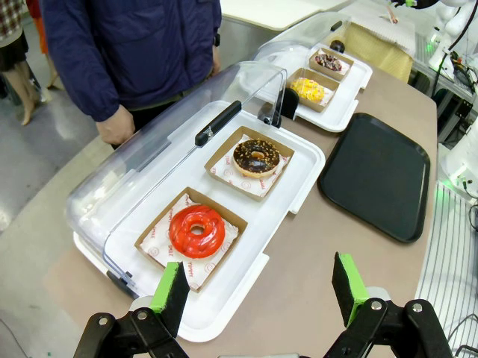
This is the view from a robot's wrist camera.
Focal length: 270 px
I'm wondering whether the cardboard holder at (286, 152) is less wide than 3 inches. Yes or no?
No.
Is the donut at (193, 245) more than 7.8 inches wide, edge to edge? Yes or no?
No.
Who is nearer to the camera, the donut at (193, 245) or the cardboard holder at (286, 152)?
The donut.
